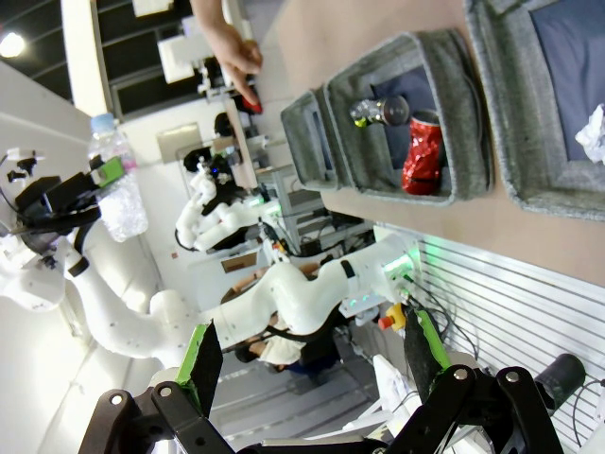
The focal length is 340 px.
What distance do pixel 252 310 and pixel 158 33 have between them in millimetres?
6253

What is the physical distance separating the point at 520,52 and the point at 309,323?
73.5 centimetres

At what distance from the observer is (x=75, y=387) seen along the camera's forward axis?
1.949 meters

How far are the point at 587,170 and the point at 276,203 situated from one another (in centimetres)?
221.4

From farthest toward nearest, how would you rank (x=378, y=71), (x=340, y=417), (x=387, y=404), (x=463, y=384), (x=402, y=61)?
1. (x=340, y=417)
2. (x=387, y=404)
3. (x=378, y=71)
4. (x=402, y=61)
5. (x=463, y=384)

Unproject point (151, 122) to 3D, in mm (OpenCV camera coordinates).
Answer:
(-2618, -1976, 5459)

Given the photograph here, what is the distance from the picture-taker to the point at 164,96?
214.39 inches

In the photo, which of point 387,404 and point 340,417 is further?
point 340,417

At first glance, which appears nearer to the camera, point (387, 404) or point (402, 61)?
point (402, 61)

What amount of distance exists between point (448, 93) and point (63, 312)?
2859 millimetres

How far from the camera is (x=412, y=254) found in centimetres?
91.2

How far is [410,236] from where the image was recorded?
2.971 feet

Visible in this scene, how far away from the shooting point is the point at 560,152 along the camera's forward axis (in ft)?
0.892

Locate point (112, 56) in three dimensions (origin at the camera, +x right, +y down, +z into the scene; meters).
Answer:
(-3.384, -3.202, 4.942)

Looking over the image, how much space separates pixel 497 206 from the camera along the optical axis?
0.403 metres

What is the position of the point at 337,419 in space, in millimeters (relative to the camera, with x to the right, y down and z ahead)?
(460, 2299, 3890)

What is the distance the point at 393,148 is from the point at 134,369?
3493 mm

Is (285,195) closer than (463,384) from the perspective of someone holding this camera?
No

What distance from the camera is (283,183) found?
2.357m

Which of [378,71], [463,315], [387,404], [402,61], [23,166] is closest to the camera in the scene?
[23,166]

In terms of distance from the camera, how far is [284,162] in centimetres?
287.9

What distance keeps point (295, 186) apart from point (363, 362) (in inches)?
125.09

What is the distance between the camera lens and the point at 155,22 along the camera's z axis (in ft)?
16.589
